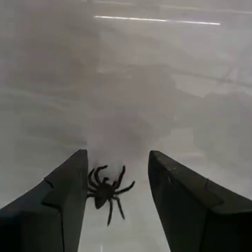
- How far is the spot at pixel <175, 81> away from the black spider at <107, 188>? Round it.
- Approximately 6 cm.
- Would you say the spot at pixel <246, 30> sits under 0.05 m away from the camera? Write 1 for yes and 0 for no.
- 0
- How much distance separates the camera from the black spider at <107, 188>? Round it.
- Approximately 12 cm.
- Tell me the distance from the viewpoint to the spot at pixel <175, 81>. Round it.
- Approximately 11 cm.
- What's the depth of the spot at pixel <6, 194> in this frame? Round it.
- Approximately 10 cm.
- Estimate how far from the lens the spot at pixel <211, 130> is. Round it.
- Approximately 12 cm.
